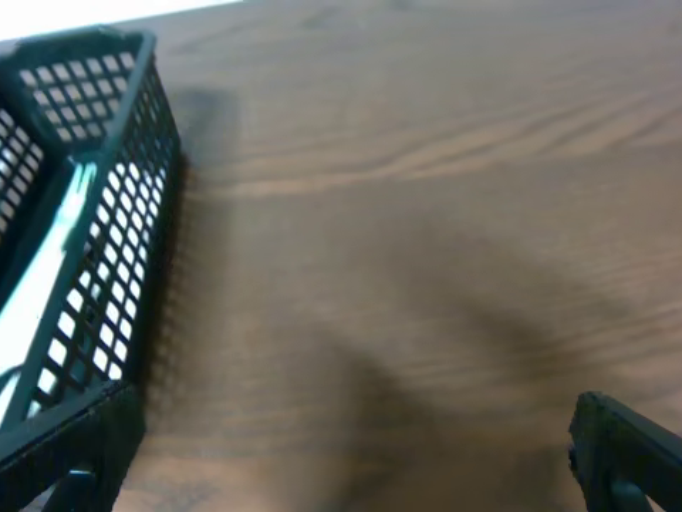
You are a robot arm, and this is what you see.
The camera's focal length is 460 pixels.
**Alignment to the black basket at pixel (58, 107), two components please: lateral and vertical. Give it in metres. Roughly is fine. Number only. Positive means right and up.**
[-0.22, 0.03]

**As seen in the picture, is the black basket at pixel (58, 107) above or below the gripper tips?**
above

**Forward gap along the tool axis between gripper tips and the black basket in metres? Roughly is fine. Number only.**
0.28

